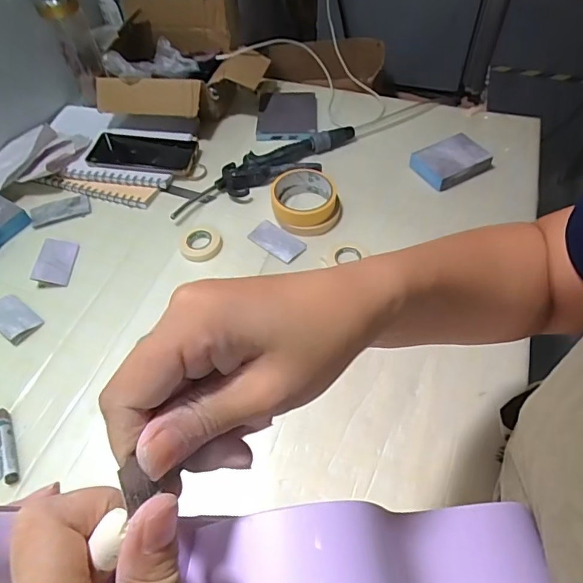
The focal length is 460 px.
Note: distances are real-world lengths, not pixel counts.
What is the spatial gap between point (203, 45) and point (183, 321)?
77.9cm

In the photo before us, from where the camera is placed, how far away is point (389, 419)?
0.481 m

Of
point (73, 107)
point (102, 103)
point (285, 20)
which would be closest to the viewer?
point (102, 103)

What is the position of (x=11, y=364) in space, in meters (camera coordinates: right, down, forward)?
(-0.324, 0.084, 0.531)

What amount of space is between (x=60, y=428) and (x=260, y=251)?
0.311m

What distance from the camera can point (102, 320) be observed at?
1.831 feet

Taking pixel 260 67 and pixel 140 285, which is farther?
pixel 260 67

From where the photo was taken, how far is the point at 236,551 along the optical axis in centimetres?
17.5

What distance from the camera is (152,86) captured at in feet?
2.282

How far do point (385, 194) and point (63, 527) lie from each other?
2.009 ft

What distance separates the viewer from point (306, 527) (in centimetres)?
17.9

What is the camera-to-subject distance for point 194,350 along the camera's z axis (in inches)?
6.10

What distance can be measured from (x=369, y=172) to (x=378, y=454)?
41.4 centimetres

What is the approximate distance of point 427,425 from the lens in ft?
1.559

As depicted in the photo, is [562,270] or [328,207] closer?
[562,270]

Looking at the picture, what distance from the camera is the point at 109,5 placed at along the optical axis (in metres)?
0.796

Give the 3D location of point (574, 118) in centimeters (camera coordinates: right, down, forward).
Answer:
(82.5, -50.3, 133.7)

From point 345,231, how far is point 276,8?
642mm

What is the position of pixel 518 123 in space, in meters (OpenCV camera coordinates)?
(0.365, -0.271, 0.736)

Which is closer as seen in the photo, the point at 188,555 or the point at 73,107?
the point at 188,555

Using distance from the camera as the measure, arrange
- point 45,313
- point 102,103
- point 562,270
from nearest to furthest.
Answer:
point 562,270 → point 45,313 → point 102,103

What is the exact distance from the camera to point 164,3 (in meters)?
0.739

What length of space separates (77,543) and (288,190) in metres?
0.568
